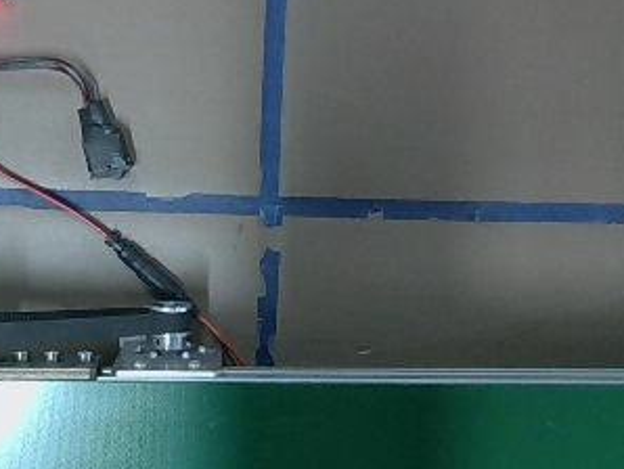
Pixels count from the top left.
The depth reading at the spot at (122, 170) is forty-seven centimetres.
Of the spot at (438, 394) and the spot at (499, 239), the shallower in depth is the spot at (438, 394).
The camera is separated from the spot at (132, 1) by forty-seven centimetres.
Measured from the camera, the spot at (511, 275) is fifty-one centimetres away.
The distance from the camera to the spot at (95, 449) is forty-two centimetres.
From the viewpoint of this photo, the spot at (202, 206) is forty-nine centimetres away.
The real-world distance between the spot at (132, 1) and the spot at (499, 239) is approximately twenty-two centimetres.
